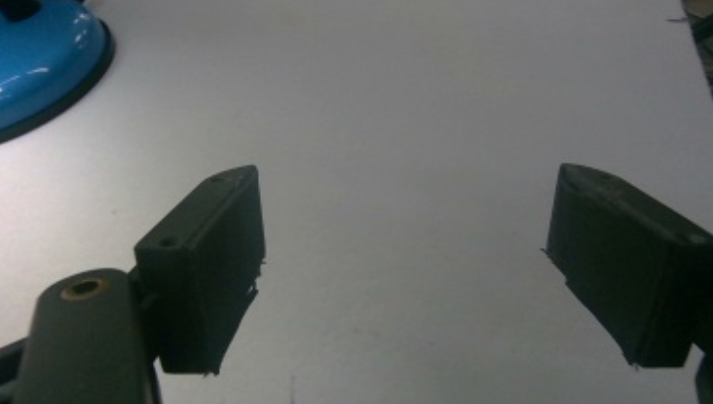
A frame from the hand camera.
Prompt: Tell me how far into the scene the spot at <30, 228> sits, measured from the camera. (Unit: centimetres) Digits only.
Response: 21.2

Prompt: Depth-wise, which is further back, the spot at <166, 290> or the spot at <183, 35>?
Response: spot at <183, 35>

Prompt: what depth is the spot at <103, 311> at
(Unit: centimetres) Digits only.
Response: 6.3

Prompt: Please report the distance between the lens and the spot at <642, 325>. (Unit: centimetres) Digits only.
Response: 7.2

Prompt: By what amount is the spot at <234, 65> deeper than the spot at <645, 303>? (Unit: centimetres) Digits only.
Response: 19.9

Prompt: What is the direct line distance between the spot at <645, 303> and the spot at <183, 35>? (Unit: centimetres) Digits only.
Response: 31.6

